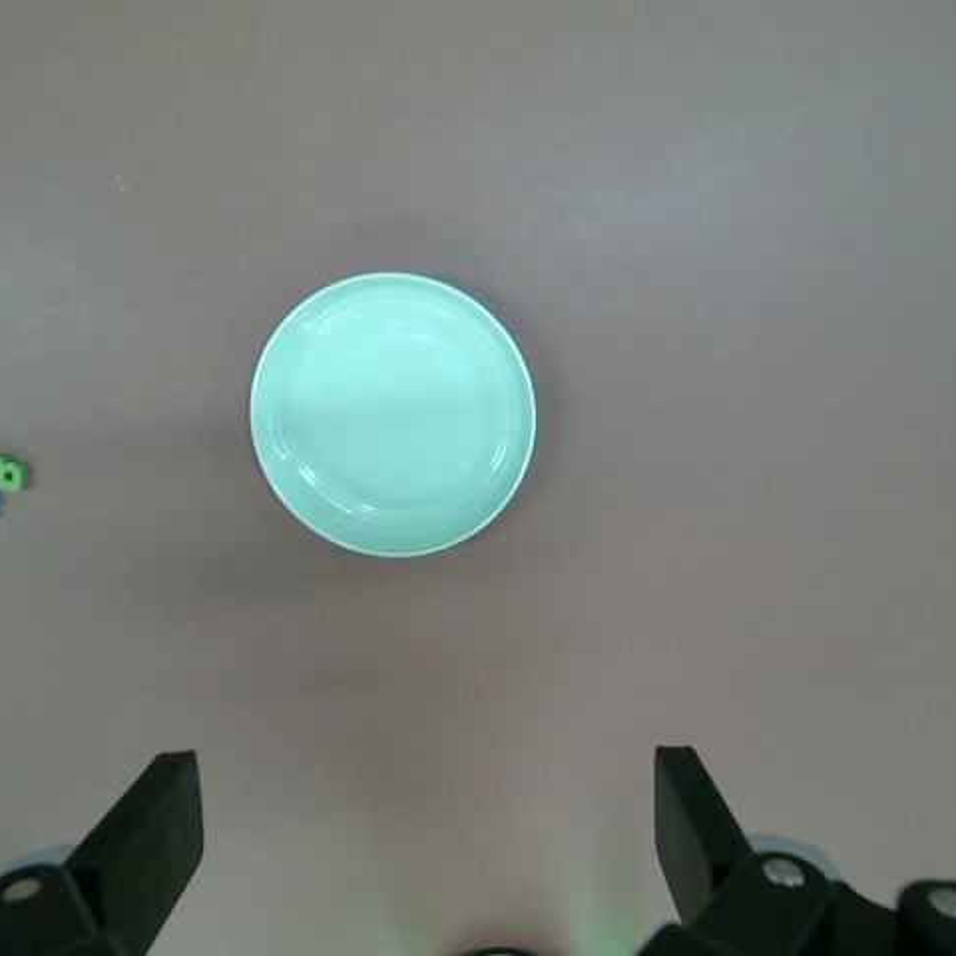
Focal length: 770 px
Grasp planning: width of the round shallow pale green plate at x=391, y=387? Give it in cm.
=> 20 cm, roughly.
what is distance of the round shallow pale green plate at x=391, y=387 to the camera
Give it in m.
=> It's roughly 0.55 m from the lens.
